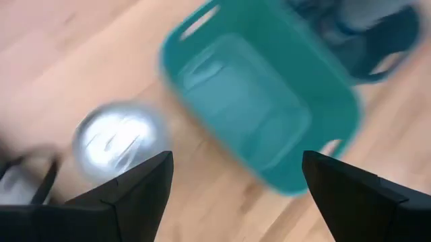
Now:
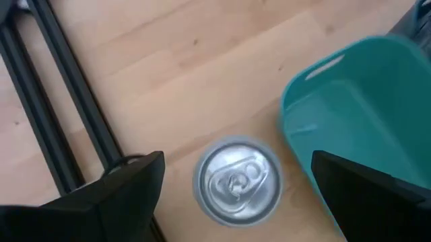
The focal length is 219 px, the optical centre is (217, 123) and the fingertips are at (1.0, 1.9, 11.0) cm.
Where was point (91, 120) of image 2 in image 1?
out of view
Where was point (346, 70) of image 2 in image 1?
[227, 23]
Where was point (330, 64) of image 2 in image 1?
[206, 18]
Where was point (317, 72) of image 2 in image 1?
[194, 27]
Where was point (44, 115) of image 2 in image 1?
out of view
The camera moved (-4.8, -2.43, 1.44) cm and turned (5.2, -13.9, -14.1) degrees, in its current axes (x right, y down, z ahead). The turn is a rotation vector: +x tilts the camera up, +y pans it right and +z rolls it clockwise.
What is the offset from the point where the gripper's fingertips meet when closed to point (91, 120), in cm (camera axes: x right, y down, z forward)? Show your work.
In image 1: out of view, so can't triangulate
Estimated depth ≈ 25.8 cm
Right of the camera = (x - centre x) * depth / focal length = (91 - 217) * 25.8 / 219 = -14.8 cm
Down from the camera = (y - centre y) * depth / focal length = (120 - 123) * 25.8 / 219 = -0.4 cm
From the fingertips = (right, down, depth) - fingertips = (-14.8, -0.4, 25.8) - (1.0, 1.9, 11.0) = (-15.8, -2.3, 14.8) cm
Between the fingers? no
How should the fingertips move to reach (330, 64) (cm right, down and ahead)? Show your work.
In image 1: (206, 18)
Lens distortion: small
With the camera's turn undone = (206, 18) rotated by (-5.2, 13.9, 14.1) degrees = (282, 46)
Parallax in x = 282 - 330 = -48 px
Pixels from centre = 282 - 217 = 65 px
Depth = (focal length * move right - pixels from centre * move ahead) / parallax = (219 * (-4.8) - 65 * 1.44) / (-48) = (-1051.2 - 93.6) / (-48) = -1144.8 / (-48) = 23.8 cm
Right of the camera = (x - centre x) * depth / focal length = (330 - 217) * 23.8 / 219 = 12.3 cm
Down from the camera = (y - centre y) * depth / focal length = (64 - 123) * 23.8 / 219 = -6.4 cm
From the fingertips = (right, down, depth) - fingertips = (12.3, -6.4, 23.8) - (1.0, 1.9, 11.0) = (11.3, -8.3, 12.8) cm
Between the fingers? no
